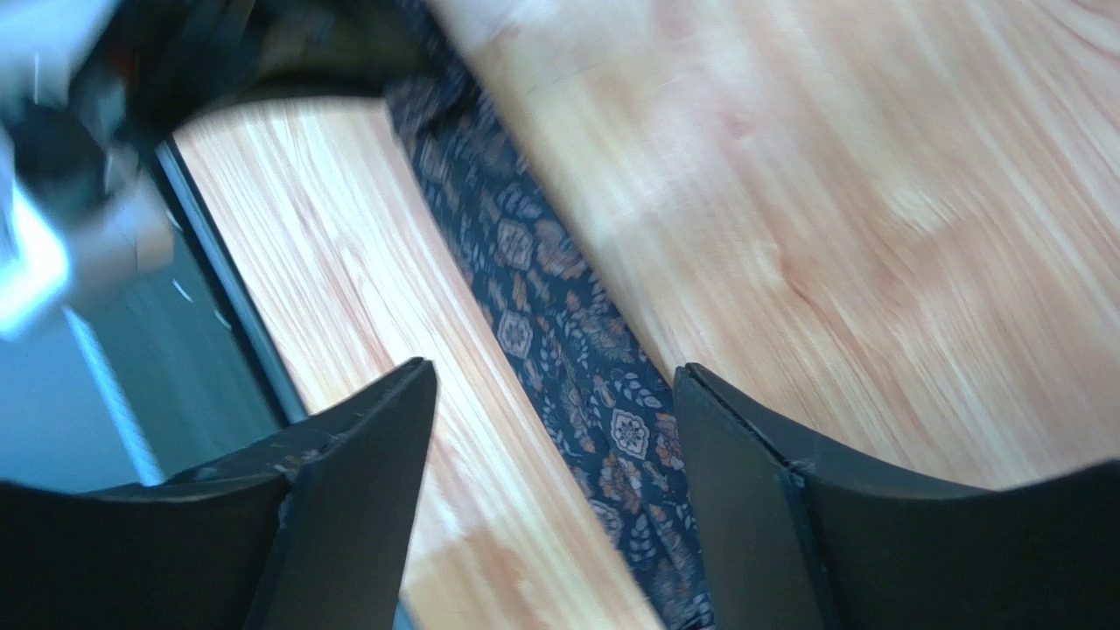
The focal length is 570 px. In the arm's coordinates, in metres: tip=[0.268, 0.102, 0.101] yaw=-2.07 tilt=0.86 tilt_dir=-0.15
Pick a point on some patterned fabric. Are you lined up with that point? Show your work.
Patterned fabric: pixel (597, 388)
Spot straight below the gripper: (630, 337)
Gap right in the picture ~ -0.014 m
Gap up in the picture ~ -0.021 m
Picture right, in the arm's axes = (cos(yaw), sin(yaw)) = (cos(-2.07), sin(-2.07)) = (-0.479, -0.878)
Picture up, in the arm's axes = (-sin(yaw), cos(yaw)) = (0.878, -0.479)
Move = gap right * picture right + gap up * picture up = -0.014 * (-0.479, -0.878) + (-0.021) * (0.878, -0.479) = (-0.012, 0.022) m
Goal = tip + move = (0.268, 0.102) + (-0.012, 0.022) = (0.256, 0.124) m
Length of the move = sqrt((-0.012)**2 + 0.022**2) = 0.025 m
Lined up (within 0.02 m)? 0.025 >= 0.02, so no
